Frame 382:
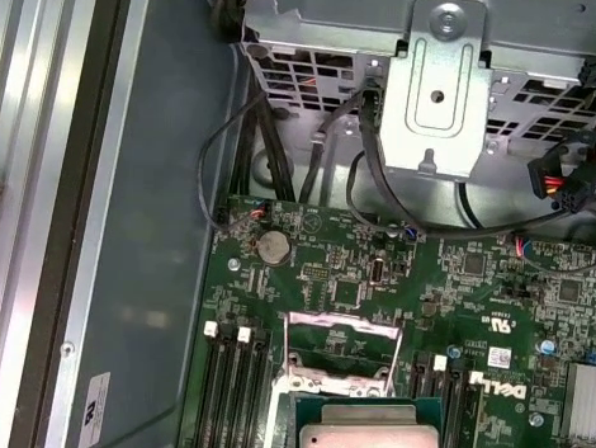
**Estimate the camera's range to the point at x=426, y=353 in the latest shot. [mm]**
293 millimetres

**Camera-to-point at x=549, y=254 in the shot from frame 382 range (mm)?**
295 millimetres

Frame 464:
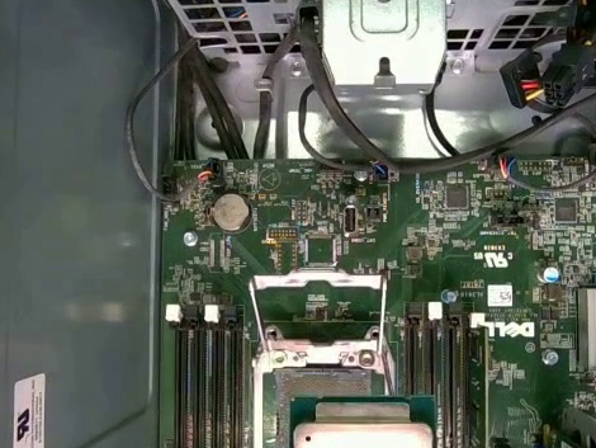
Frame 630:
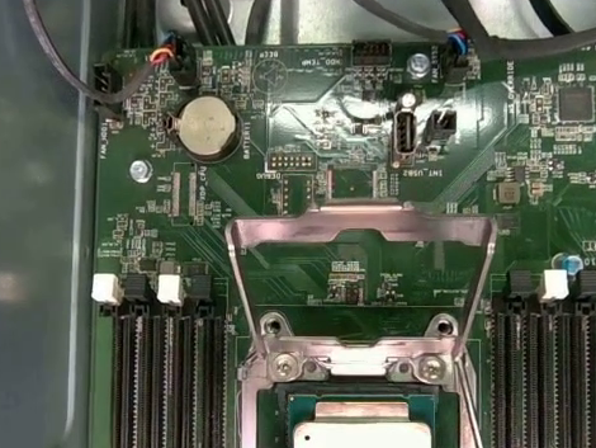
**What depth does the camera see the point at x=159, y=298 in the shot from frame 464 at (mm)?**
280 millimetres

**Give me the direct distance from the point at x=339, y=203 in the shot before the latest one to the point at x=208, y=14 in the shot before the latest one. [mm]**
115 millimetres

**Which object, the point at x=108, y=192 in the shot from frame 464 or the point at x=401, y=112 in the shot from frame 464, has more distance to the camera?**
The point at x=401, y=112 in the shot from frame 464

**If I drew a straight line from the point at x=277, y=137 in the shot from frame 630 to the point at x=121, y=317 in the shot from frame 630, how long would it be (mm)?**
79 millimetres

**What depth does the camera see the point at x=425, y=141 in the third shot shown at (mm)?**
168 millimetres

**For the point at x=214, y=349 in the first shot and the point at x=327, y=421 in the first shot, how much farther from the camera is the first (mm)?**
160 millimetres

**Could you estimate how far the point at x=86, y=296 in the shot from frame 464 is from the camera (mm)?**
207 millimetres

